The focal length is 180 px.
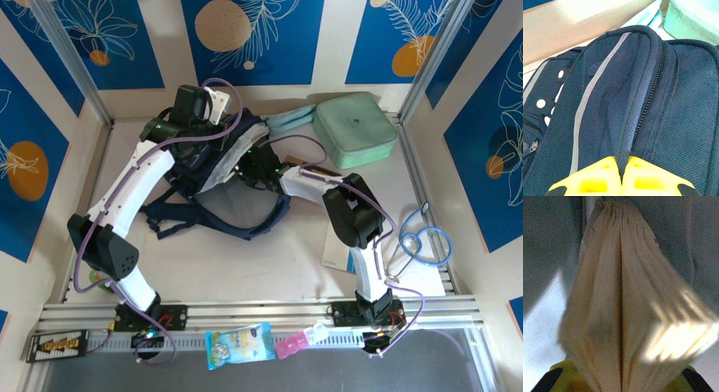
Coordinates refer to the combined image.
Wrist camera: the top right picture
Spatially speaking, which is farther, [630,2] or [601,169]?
[630,2]

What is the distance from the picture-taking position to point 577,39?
500 millimetres

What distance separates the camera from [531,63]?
483 millimetres

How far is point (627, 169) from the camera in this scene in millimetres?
75

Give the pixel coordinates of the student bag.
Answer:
(686, 105)

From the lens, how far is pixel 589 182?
70 mm

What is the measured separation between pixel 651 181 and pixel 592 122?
0.070m

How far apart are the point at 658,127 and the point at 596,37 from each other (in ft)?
1.591

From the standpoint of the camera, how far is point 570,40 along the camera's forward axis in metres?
0.492

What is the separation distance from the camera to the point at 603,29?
1.711ft

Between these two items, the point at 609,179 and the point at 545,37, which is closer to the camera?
the point at 609,179

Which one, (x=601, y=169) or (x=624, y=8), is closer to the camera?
(x=601, y=169)

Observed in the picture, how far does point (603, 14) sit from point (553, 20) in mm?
135

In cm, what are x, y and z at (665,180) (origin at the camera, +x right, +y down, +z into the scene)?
(1.7, 3.1, 6.6)

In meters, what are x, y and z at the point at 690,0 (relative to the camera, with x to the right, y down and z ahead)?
(0.173, -0.244, 0.442)

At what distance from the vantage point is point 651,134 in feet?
0.319

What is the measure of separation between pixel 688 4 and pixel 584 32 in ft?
0.918

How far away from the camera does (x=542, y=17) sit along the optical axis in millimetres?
394
